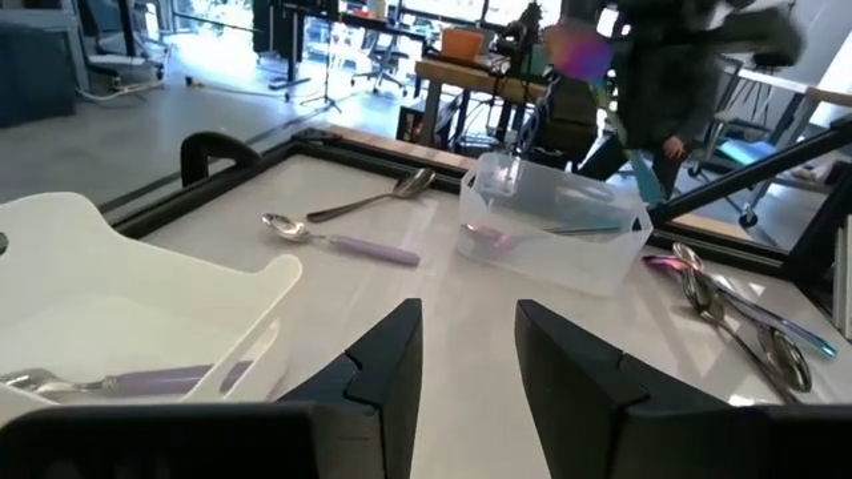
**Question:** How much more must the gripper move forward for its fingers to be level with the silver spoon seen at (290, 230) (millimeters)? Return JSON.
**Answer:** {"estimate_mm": 314}

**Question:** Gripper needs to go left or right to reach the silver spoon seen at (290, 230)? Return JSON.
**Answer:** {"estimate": "left"}

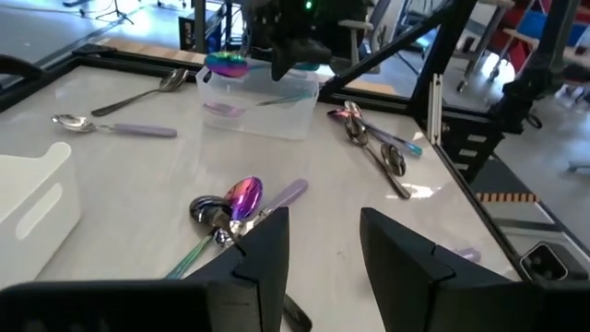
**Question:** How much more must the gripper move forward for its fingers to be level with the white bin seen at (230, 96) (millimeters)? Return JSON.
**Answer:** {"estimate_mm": 393}

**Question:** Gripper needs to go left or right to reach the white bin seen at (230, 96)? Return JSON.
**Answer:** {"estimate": "left"}

